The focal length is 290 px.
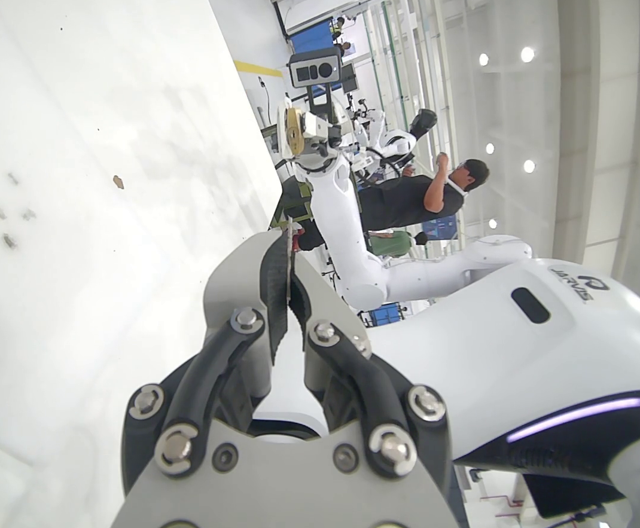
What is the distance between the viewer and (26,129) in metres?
0.180

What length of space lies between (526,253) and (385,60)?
5769mm

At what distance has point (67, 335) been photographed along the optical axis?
0.610ft

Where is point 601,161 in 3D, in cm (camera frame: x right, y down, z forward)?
(384.0, -138.6, 390.3)

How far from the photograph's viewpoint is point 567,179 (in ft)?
14.463

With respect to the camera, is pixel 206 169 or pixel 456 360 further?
pixel 206 169

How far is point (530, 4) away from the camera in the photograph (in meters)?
3.475

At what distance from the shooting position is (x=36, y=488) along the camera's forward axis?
144 millimetres

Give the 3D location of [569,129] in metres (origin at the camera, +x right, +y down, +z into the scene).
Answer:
(3.512, -1.882, 4.025)

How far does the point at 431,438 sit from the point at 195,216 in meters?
0.388

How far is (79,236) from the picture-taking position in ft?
0.690

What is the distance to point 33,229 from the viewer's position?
176 millimetres

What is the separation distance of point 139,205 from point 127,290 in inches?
3.77

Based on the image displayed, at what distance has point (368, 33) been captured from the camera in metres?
4.907

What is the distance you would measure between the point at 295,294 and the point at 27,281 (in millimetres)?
193

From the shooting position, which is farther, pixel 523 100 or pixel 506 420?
pixel 523 100

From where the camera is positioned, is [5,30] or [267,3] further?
[267,3]

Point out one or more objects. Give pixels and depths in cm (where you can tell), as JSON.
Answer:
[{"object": "key", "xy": [290, 234]}, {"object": "lock", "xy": [293, 133], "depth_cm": 28.7}]
